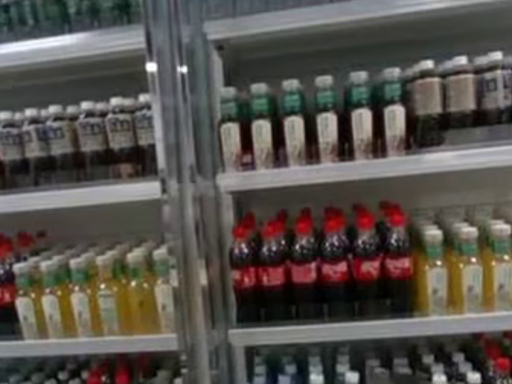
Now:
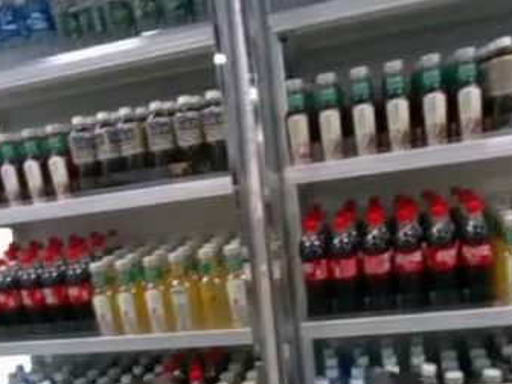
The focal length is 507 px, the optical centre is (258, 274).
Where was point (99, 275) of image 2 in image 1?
[23, 276]
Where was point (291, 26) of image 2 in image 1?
[227, 35]
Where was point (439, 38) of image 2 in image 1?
[365, 58]
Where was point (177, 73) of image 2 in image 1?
[110, 74]
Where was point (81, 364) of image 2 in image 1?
[3, 369]
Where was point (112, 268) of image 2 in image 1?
[36, 270]
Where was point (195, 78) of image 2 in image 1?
[128, 80]
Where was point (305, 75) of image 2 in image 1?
[239, 84]
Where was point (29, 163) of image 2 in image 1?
out of view
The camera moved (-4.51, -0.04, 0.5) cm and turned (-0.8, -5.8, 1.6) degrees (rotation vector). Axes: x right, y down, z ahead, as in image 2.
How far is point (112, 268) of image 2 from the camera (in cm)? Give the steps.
In image 1: (36, 270)
Lens distortion: small
Corrected for the turn = (36, 270) rotated by (0.8, 5.8, -1.6) degrees = (95, 268)
Parallax in x = 95 − 112 = -17 px
Pixels from centre = 95 − 258 = -163 px
Depth = (focal length × move right − pixels from centre × move ahead) ÷ parallax = (507 × (-4.51) − (-163) × 0.5) ÷ (-17) = (-2286.57 − (-81.5)) ÷ (-17) = -2205.07 ÷ (-17) = 129.7 cm
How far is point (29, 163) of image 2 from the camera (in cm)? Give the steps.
In image 1: out of view, so can't triangulate
Estimated depth ≈ 129.1 cm
